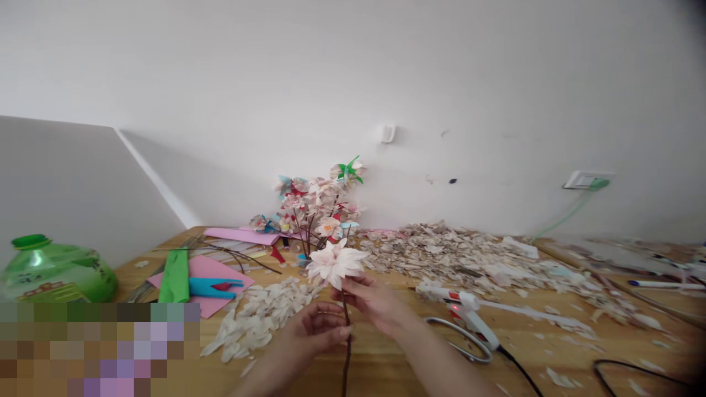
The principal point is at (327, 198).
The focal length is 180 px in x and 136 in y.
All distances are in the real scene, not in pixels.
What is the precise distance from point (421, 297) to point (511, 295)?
0.215 metres

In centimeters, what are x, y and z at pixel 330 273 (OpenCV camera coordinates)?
(0.4, 13.3, 23.3)

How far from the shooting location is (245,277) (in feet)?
1.331

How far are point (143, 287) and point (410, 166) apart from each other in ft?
2.513

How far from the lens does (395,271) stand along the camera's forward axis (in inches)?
17.49

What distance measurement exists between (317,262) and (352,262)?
5.2 centimetres

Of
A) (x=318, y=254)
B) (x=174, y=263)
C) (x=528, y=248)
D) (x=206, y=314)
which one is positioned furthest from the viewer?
(x=528, y=248)

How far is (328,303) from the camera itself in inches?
9.89

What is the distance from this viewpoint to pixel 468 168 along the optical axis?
53.8 centimetres

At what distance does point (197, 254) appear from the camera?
1.581ft

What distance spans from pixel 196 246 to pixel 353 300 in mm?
497

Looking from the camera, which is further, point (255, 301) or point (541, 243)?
point (541, 243)

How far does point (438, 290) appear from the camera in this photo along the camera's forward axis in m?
0.323

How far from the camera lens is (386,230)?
63.3cm

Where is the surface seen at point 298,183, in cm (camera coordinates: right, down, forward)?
(-8.7, -6.0, 52.8)

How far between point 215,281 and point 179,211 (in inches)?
16.78

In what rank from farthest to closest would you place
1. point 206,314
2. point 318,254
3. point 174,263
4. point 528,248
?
point 528,248, point 174,263, point 206,314, point 318,254

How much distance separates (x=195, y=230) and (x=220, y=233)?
12.1 centimetres

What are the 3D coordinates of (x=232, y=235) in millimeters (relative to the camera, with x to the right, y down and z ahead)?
(-312, 163, 575)

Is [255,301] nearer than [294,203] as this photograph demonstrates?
Yes

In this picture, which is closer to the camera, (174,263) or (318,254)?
(318,254)

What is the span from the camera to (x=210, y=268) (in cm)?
43.0

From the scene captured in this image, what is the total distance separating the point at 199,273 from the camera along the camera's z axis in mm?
410
